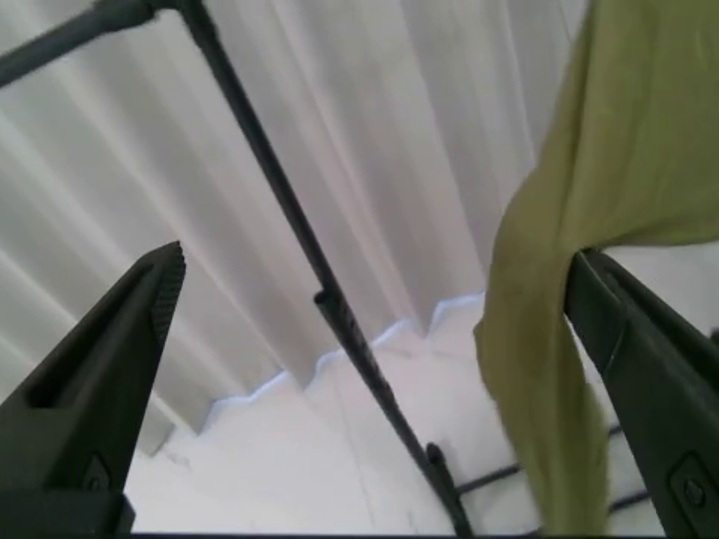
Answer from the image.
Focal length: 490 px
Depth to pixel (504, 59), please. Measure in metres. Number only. 1.133
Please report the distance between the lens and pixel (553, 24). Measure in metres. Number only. 1.124
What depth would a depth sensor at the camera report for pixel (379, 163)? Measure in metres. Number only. 1.203
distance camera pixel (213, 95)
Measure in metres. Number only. 1.020
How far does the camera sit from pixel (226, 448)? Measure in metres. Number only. 1.389
